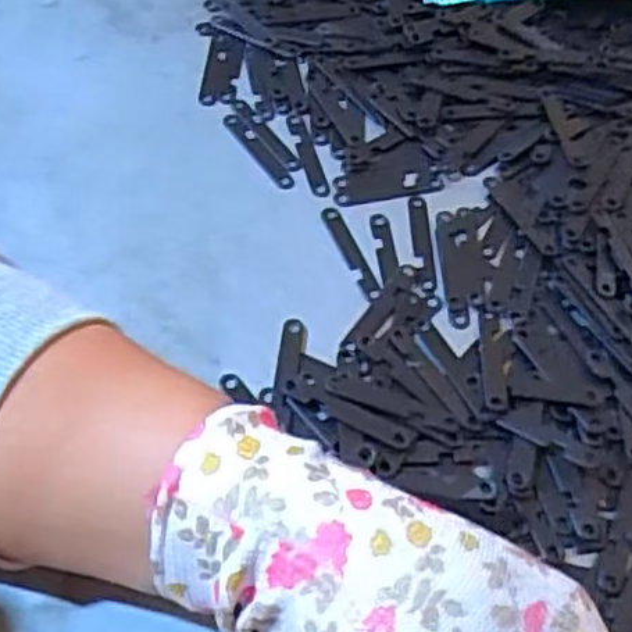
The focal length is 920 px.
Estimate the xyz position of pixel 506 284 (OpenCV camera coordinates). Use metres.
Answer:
(0.080, -0.014, 0.395)

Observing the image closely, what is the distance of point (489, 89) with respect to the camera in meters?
0.453

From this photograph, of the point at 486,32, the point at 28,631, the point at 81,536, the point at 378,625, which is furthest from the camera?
the point at 486,32

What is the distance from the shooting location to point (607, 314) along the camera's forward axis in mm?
385

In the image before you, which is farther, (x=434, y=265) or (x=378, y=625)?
(x=434, y=265)

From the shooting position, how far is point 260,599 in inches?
9.47

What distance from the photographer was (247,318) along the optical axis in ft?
1.231

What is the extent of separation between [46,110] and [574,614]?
0.319 metres

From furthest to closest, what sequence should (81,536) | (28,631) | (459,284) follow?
(459,284) → (28,631) → (81,536)

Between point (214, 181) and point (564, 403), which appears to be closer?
point (564, 403)

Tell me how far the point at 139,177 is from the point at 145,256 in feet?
0.149

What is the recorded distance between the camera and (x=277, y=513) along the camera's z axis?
24.0 cm

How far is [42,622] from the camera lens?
305 millimetres

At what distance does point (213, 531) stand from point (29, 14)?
32.4 cm

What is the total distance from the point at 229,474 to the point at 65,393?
0.055 metres

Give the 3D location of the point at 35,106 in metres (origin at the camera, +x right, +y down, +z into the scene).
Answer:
(-0.134, -0.100, 0.430)

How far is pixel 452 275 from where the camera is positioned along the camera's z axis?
0.397 metres

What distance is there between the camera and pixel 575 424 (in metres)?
0.360

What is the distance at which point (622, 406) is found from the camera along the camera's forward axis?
36.6 centimetres

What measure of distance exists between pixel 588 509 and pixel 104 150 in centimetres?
25.5

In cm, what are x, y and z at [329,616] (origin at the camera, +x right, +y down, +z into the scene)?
(0.3, 7.3, 22.9)

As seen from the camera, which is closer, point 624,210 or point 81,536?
point 81,536

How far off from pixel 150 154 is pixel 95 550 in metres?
0.208
